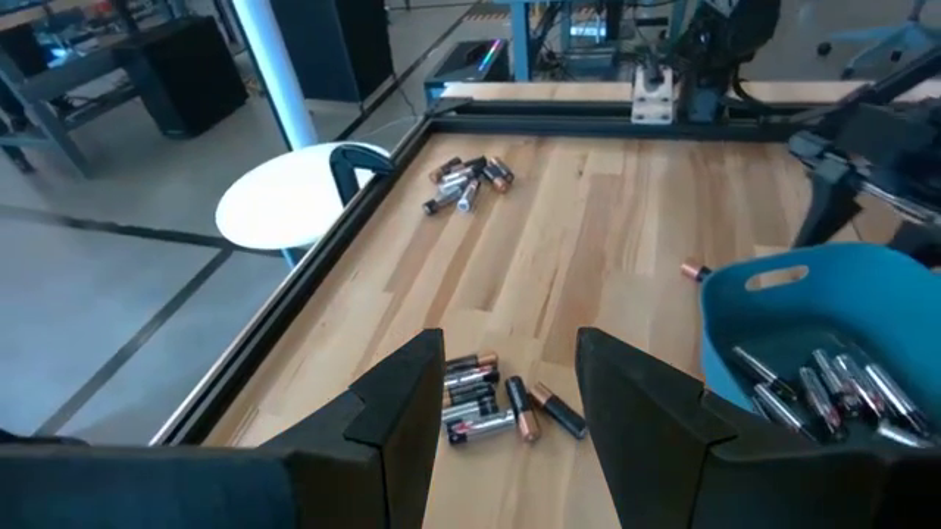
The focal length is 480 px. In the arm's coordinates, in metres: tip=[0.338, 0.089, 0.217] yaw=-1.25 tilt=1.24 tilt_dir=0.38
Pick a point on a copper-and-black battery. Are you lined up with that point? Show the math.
Copper-and-black battery: at (527, 425)
Where the gripper would land if it went straight down: below the picture
Offset right in the picture ~ -0.006 m
Offset up in the picture ~ 0.114 m
Picture right, in the arm's axes = (cos(yaw), sin(yaw)) = (cos(-1.25), sin(-1.25)) = (0.315, -0.949)
Picture up, in the arm's axes = (-sin(yaw), cos(yaw)) = (0.949, 0.315)
Move = offset right * picture right + offset up * picture up = -0.006 * (0.315, -0.949) + 0.114 * (0.949, 0.315) = (0.106, 0.042) m
New position = tip + move = (0.338, 0.089) + (0.106, 0.042) = (0.444, 0.131) m
Length of the move = sqrt(0.106**2 + 0.042**2) = 0.114 m
Lined up (within 0.02 m)? 0.114 >= 0.02, so no
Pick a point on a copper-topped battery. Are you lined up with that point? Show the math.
Copper-topped battery: at (691, 271)
Where the gripper would land if it went straight down: below the picture
Offset right in the picture ~ 0.155 m
Offset up in the picture ~ 0.260 m
Picture right, in the arm's axes = (cos(yaw), sin(yaw)) = (cos(-1.25), sin(-1.25)) = (0.315, -0.949)
Picture up, in the arm's axes = (-sin(yaw), cos(yaw)) = (0.949, 0.315)
Move = offset right * picture right + offset up * picture up = 0.155 * (0.315, -0.949) + 0.260 * (0.949, 0.315) = (0.296, -0.065) m
New position = tip + move = (0.338, 0.089) + (0.296, -0.065) = (0.634, 0.024) m
Length of the move = sqrt(0.296**2 + (-0.065)**2) = 0.303 m
Lined up (within 0.02 m)? 0.303 >= 0.02, so no
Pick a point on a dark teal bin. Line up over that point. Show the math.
Dark teal bin: at (860, 306)
Where the gripper would land if it went straight down: below the picture
Offset right in the picture ~ 0.240 m
Offset up in the picture ~ 0.173 m
Picture right, in the arm's axes = (cos(yaw), sin(yaw)) = (cos(-1.25), sin(-1.25)) = (0.315, -0.949)
Picture up, in the arm's axes = (-sin(yaw), cos(yaw)) = (0.949, 0.315)
Move = offset right * picture right + offset up * picture up = 0.240 * (0.315, -0.949) + 0.173 * (0.949, 0.315) = (0.240, -0.173) m
New position = tip + move = (0.338, 0.089) + (0.240, -0.173) = (0.578, -0.084) m
Length of the move = sqrt(0.240**2 + (-0.173)**2) = 0.296 m
Lined up already (within 0.02 m)? 0.296 >= 0.02, so no
